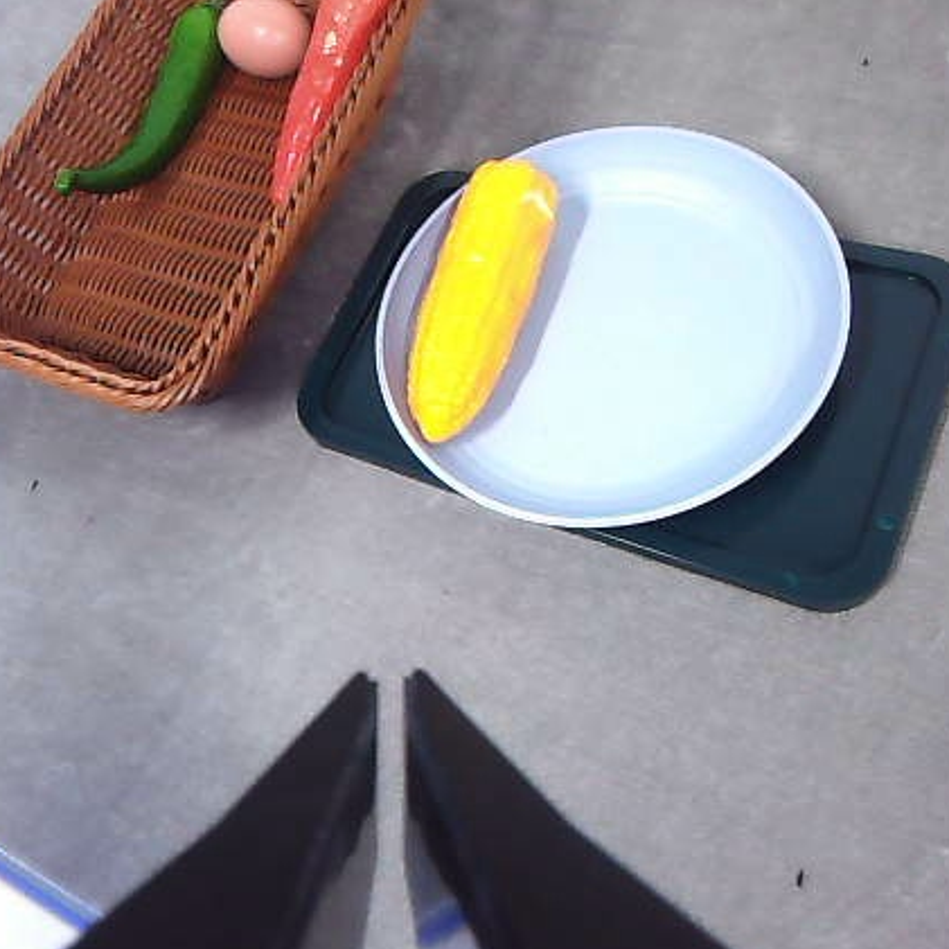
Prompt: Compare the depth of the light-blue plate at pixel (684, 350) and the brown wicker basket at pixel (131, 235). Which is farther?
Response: the brown wicker basket

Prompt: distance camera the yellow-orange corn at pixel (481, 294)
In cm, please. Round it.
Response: approximately 44 cm

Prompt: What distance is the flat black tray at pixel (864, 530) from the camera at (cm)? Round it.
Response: approximately 39 cm

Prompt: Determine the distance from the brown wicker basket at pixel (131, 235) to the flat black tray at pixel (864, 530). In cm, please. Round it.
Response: approximately 40 cm

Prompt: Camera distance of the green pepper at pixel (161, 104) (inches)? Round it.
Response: approximately 22 in

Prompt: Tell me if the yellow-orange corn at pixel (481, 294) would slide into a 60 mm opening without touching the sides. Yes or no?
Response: yes

